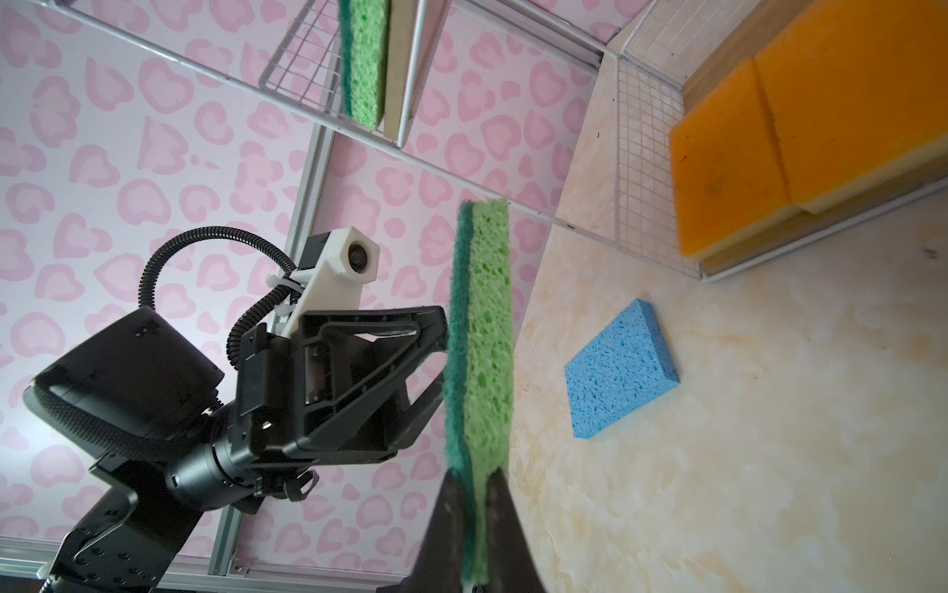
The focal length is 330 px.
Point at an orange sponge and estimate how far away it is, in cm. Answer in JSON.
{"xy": [854, 68], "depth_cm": 16.5}
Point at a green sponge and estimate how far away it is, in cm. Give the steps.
Position in the image: (479, 371)
Opposite edges: (444, 392), (512, 392)
Apparent size = 512 − 444 = 68 px
Physical size ≈ 2.0 cm
Distance from the camera = focal length × physical size ÷ apparent size = 330 × 2.0 ÷ 68 = 9.7 cm
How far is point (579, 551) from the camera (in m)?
0.305
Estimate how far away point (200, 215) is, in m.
0.536
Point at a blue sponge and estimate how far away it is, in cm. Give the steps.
Position in the image: (620, 371)
Opposite edges: (594, 338), (635, 408)
Apparent size = √((635 − 594)² + (408 − 338)²) = 81 px
Physical size ≈ 7.5 cm
Distance from the camera = focal length × physical size ÷ apparent size = 330 × 7.5 ÷ 81 = 30.6 cm
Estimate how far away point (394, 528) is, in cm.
67.7
